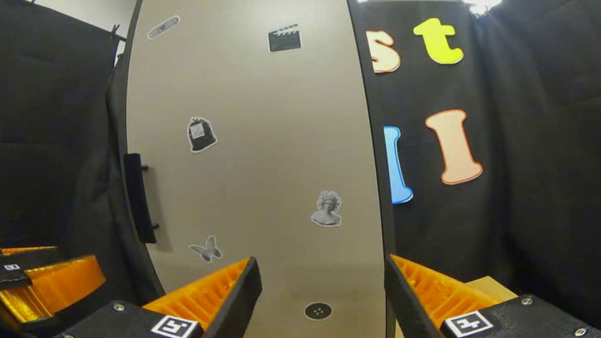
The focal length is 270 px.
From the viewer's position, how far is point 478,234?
2.399ft

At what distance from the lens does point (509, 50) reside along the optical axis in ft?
2.15

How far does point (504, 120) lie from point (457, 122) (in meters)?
0.20

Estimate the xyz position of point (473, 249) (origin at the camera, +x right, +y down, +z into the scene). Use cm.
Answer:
(58.0, 33.2, 73.0)

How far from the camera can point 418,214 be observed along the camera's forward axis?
0.77 meters

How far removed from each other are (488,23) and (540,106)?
46.2 centimetres

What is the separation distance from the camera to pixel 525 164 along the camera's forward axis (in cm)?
65.6

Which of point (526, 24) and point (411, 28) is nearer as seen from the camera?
point (526, 24)

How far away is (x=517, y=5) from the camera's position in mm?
528

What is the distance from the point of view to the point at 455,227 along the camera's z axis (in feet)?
2.45

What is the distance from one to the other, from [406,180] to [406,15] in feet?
2.48

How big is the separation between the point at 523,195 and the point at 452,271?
383 mm

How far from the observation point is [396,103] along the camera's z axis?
0.82 meters

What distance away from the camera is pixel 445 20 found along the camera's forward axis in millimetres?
812

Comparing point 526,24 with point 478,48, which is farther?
point 478,48

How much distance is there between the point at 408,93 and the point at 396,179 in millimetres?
339

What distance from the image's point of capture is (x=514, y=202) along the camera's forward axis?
2.273 ft

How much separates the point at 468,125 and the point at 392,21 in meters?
0.55

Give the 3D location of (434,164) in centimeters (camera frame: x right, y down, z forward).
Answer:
(42.9, -1.0, 77.7)

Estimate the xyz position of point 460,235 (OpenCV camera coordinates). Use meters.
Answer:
(0.521, 0.265, 0.741)
